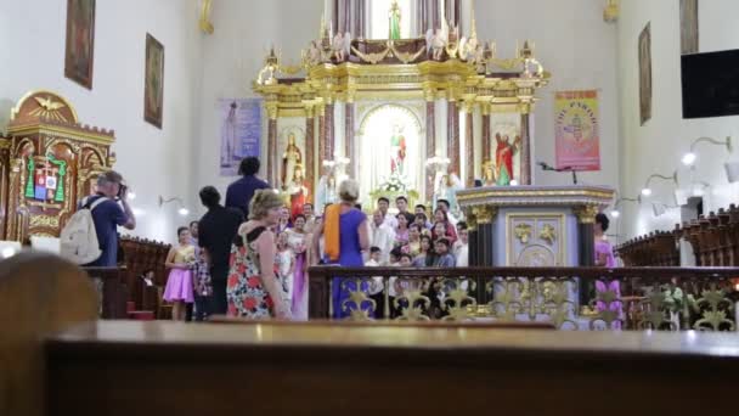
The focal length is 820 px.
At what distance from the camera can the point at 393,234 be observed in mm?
9594

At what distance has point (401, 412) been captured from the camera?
1.21 m

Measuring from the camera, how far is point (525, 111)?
17.8 metres

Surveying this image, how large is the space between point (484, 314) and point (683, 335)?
509cm

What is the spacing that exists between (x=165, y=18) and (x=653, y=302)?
1441 cm

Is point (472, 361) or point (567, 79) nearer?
point (472, 361)

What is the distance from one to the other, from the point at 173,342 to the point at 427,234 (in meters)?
6.90

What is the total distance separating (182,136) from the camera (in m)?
18.6

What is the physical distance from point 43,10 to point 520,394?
42.7 feet

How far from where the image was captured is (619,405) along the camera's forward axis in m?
1.19

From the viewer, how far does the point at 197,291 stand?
6.56 m

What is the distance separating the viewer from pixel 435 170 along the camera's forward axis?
675 inches

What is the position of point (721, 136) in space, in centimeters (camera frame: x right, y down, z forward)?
(501, -101, 1167)

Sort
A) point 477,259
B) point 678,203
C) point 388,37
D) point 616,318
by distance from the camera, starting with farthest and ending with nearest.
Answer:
point 388,37 > point 678,203 > point 477,259 > point 616,318

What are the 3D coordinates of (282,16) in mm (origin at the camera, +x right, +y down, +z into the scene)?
(-2095, -4615, 19766)

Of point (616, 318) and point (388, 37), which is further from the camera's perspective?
point (388, 37)

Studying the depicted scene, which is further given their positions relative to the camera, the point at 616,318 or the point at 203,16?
the point at 203,16

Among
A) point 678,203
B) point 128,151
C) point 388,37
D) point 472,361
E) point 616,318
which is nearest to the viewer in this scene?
point 472,361

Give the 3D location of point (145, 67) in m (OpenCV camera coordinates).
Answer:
(-4.48, -2.80, 16.38)

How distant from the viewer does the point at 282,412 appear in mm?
1223

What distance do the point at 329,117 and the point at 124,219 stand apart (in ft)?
38.0

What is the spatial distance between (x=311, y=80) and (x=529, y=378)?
56.1ft

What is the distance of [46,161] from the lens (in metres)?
11.8
